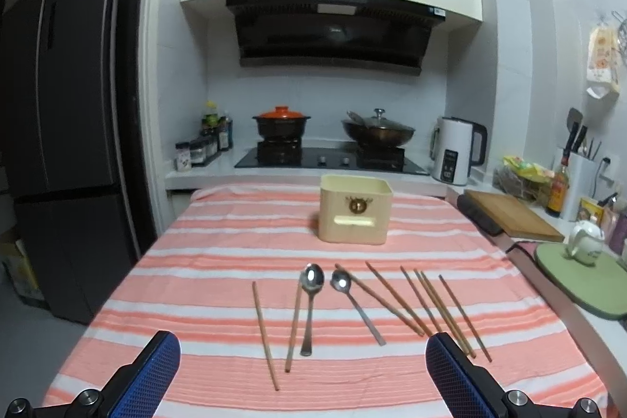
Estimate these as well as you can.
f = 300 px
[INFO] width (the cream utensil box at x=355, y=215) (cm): 14.9
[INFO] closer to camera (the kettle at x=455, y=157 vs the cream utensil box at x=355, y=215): cream utensil box
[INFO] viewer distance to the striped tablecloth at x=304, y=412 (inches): 11.2
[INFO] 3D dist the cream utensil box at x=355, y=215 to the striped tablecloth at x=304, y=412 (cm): 40.4
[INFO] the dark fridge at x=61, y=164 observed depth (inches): 31.6
